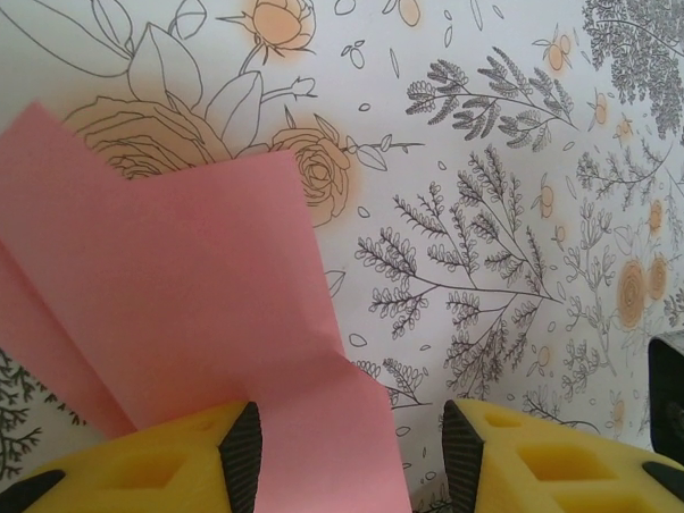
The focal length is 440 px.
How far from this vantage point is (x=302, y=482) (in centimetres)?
11.1

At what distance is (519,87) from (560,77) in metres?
0.035

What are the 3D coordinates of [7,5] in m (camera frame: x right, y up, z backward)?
(-0.059, 0.044, -0.078)

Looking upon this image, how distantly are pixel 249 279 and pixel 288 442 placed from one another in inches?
1.63

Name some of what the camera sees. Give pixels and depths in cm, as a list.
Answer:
- paper [181,291]: 9.3 cm

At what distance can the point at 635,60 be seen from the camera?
0.791 ft

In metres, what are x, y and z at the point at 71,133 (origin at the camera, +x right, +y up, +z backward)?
(-0.052, 0.023, -0.084)

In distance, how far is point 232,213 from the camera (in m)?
0.100

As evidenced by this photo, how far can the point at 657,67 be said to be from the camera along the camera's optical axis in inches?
10.28

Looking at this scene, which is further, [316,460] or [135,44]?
[316,460]

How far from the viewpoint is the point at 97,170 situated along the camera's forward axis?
8.6cm

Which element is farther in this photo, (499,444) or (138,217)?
(138,217)

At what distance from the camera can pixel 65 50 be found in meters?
0.083

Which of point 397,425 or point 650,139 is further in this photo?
point 650,139

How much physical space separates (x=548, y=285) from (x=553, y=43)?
10.5 centimetres

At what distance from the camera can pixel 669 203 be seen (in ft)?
0.924

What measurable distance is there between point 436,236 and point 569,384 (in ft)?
0.388

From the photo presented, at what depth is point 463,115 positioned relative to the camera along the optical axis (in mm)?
154
